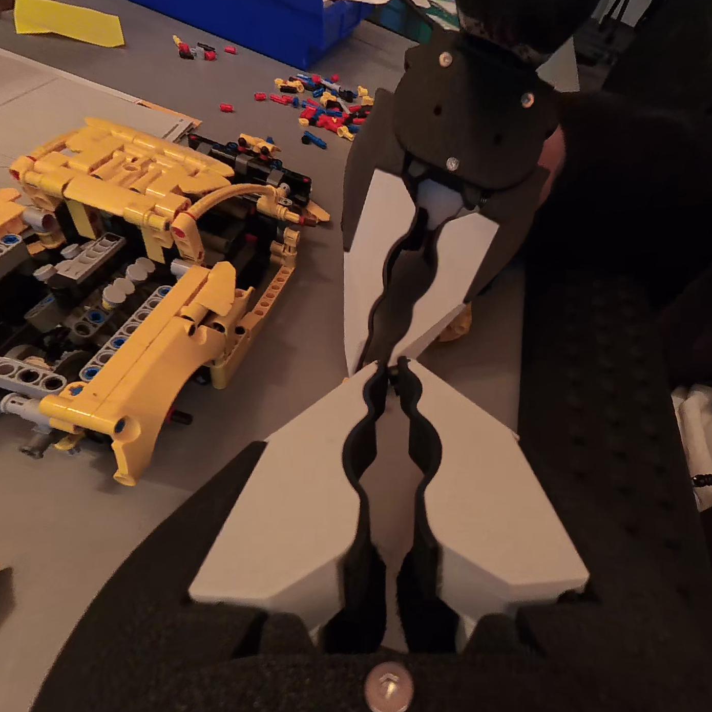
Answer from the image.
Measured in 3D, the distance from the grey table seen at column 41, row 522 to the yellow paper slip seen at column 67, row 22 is 47.4 centimetres.
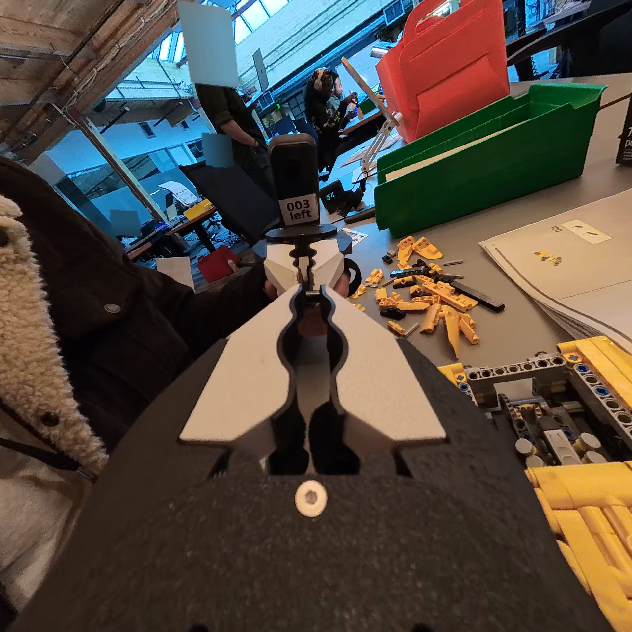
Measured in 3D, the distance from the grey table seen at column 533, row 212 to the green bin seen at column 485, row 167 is 9.1 centimetres.
